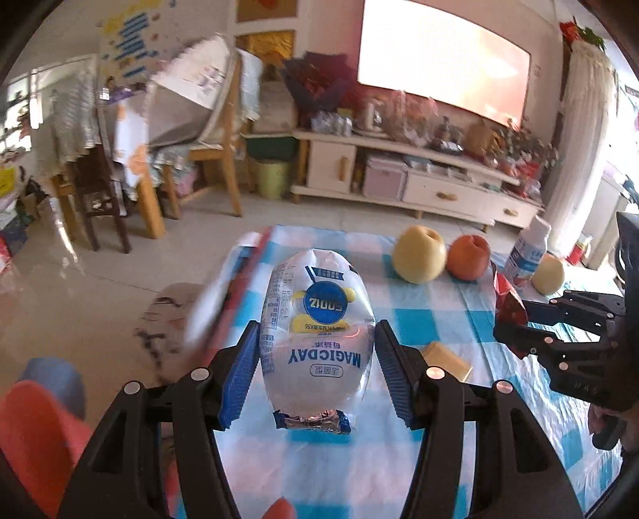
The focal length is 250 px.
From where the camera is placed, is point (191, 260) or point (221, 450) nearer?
point (221, 450)

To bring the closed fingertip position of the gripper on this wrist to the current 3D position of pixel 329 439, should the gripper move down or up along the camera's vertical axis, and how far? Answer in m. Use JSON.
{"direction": "down", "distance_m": 0.115}

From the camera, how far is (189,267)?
3.211 ft

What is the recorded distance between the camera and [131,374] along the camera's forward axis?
0.565 metres

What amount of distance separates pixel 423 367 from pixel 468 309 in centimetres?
27.9

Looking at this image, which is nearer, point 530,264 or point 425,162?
point 530,264

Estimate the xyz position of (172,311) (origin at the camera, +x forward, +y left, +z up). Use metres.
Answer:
(0.479, 0.339, -0.108)

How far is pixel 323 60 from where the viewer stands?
3.494 feet

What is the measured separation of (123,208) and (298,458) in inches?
51.52

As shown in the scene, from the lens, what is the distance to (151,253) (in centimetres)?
102.6

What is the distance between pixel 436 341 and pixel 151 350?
0.514 meters

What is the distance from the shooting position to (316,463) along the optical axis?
0.503 feet

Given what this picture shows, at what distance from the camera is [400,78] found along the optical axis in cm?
109.8

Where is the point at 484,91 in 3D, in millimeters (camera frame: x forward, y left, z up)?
(1033, -1063, 1128)

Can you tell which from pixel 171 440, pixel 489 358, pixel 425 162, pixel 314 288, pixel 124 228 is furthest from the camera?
pixel 425 162

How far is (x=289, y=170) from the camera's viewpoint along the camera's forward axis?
4.567 ft

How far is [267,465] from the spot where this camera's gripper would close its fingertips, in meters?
0.138

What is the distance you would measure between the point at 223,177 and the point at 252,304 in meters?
1.647

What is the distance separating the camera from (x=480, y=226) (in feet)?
4.751

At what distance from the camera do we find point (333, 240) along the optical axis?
15.86 inches

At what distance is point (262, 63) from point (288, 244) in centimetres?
132.4

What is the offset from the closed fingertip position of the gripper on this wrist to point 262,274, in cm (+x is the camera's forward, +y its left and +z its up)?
(19.1, 7.8, 2.0)

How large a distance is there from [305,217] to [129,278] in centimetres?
97.9

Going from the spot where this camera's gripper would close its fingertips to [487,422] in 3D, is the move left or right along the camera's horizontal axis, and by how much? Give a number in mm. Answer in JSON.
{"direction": "right", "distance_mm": 55}

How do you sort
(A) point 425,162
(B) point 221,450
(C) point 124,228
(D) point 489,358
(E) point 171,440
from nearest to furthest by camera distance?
1. (B) point 221,450
2. (D) point 489,358
3. (E) point 171,440
4. (C) point 124,228
5. (A) point 425,162

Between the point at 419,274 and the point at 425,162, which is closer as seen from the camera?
the point at 419,274

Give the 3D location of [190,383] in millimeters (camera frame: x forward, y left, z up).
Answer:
(67, 44, -40)
